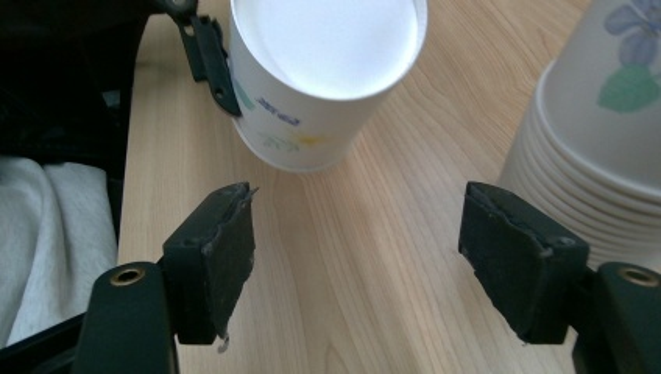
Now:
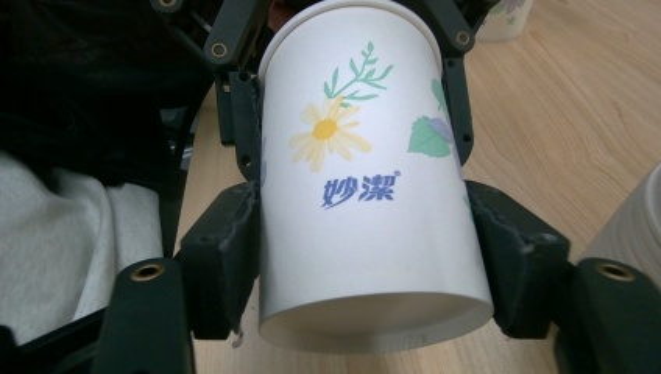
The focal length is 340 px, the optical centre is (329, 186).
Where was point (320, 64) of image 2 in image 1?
out of view
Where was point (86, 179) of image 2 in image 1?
[20, 162]
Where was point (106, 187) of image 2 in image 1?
[44, 167]
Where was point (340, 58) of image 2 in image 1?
out of view
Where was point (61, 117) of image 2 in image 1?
out of view
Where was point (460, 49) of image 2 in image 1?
moved
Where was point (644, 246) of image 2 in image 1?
[533, 143]
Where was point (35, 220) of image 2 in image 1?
out of view
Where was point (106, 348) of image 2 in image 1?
on the gripper
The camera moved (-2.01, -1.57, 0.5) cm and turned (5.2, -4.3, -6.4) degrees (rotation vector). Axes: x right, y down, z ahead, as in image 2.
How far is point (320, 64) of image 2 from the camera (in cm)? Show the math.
In image 1: out of view, so can't triangulate
Depth by eye ≈ 8.8 cm
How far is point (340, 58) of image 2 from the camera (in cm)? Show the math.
In image 1: out of view, so can't triangulate
Depth by eye ≈ 8.7 cm
